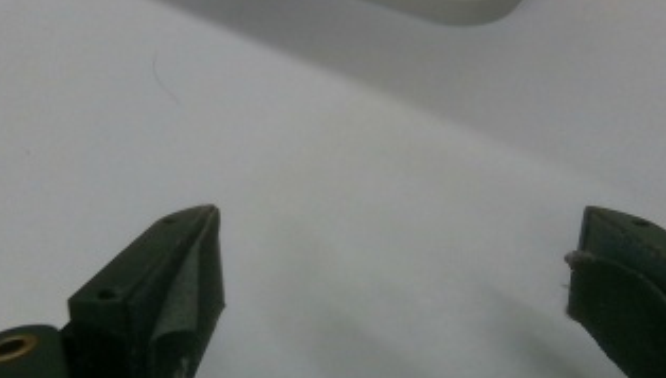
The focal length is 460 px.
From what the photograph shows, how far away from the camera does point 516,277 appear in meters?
0.125

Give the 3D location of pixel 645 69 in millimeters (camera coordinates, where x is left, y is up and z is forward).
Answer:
(-115, 44, 164)

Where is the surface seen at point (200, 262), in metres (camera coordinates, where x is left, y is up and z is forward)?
(0.025, -0.014, 0.087)

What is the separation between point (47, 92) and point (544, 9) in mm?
216

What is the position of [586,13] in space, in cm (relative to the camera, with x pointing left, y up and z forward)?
(-10.5, 7.3, 18.7)

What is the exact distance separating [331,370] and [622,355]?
0.219 ft

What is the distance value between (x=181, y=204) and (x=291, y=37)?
9.2cm

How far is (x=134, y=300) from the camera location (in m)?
0.065

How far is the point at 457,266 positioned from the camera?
5.09 inches

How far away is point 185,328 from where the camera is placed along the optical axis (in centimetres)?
8.0

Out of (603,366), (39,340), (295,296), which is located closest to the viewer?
(39,340)

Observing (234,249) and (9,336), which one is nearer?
(9,336)

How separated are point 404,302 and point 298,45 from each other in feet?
0.406

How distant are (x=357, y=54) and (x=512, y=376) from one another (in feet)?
0.440

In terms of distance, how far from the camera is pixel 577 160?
145 mm

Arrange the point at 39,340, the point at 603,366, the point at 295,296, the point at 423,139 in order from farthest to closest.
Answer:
the point at 423,139, the point at 295,296, the point at 603,366, the point at 39,340

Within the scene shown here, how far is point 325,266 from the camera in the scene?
0.135m

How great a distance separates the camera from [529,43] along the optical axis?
0.181 m

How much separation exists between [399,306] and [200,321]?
0.059 metres

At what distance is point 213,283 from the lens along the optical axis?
0.301ft

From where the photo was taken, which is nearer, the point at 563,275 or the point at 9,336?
the point at 9,336

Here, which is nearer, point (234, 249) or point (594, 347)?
point (594, 347)

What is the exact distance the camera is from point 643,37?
0.174m
